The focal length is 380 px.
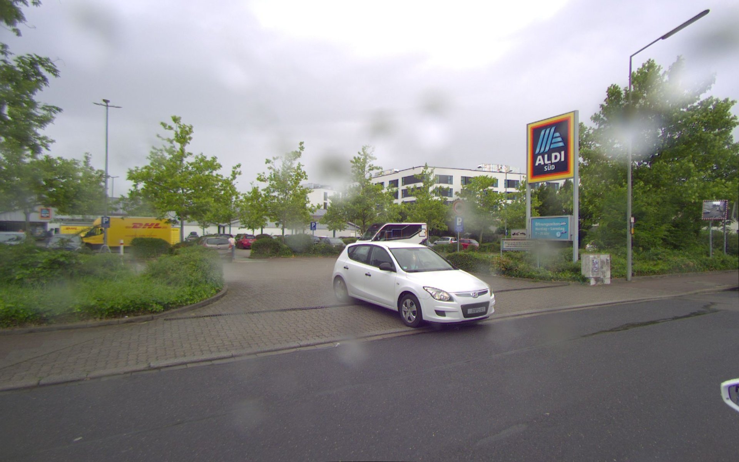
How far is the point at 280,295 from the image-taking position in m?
9.03

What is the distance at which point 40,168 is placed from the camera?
19375 millimetres

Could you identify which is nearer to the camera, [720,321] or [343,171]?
[720,321]

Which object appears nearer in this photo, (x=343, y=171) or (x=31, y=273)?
(x=31, y=273)

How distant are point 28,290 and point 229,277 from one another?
5597 millimetres

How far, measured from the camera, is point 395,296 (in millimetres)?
7506

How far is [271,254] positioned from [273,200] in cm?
384

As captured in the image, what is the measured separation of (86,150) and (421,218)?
4499cm

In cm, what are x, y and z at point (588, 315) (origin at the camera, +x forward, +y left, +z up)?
(769, -439, -158)

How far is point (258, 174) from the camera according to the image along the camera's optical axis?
29.0 m

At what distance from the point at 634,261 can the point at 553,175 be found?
5.14 metres

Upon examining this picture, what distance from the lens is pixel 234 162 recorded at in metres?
42.9

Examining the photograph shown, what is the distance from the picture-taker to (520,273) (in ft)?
45.2

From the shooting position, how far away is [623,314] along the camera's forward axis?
7764mm

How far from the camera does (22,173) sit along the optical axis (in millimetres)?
19151

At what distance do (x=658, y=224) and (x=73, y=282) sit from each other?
80.8 ft

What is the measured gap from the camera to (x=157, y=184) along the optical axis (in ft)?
83.5

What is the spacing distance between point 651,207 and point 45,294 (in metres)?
24.9

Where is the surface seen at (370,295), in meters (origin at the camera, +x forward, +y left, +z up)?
(8.16, 0.04, -1.27)

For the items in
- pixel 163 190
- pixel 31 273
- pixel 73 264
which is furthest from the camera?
pixel 163 190

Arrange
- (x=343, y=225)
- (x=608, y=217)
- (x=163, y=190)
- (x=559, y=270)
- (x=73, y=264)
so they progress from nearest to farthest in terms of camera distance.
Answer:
(x=73, y=264) < (x=559, y=270) < (x=608, y=217) < (x=163, y=190) < (x=343, y=225)

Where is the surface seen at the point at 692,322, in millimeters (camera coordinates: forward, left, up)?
(6948, -5868, -1566)

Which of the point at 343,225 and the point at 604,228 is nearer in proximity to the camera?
the point at 604,228
